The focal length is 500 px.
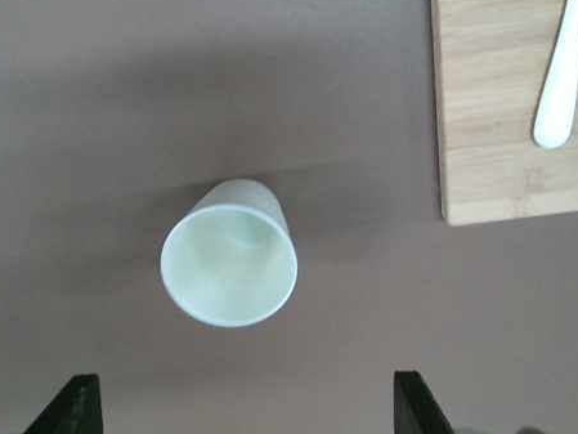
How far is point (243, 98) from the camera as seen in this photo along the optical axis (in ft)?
1.06

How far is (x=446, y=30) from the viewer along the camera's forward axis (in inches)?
11.62

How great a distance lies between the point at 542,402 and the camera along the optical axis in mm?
414

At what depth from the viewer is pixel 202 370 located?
402 mm

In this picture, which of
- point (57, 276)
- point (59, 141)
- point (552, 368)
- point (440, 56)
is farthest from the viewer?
point (552, 368)

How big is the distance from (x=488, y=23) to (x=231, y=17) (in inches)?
6.14

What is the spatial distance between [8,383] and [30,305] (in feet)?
0.26

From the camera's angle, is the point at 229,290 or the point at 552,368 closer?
the point at 229,290

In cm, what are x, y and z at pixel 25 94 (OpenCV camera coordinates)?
(-17.5, -8.1, 32.2)

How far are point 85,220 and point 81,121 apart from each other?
0.07 meters

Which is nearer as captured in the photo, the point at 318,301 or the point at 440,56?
the point at 440,56

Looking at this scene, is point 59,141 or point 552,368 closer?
point 59,141

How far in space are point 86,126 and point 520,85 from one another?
0.924 ft

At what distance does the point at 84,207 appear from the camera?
1.154 feet

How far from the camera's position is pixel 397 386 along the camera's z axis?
146 millimetres

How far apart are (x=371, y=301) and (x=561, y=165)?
16.1cm

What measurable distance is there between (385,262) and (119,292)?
0.660 ft

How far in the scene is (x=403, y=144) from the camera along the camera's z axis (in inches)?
13.25

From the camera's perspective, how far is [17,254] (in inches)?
14.35

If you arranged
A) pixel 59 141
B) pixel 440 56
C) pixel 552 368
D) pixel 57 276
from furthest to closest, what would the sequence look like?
pixel 552 368
pixel 57 276
pixel 59 141
pixel 440 56

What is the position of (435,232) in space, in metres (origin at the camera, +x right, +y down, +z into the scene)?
(0.105, 0.011, 0.360)

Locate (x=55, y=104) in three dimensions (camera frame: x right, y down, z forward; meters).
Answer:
(-0.155, -0.075, 0.325)

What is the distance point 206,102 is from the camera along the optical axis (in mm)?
326
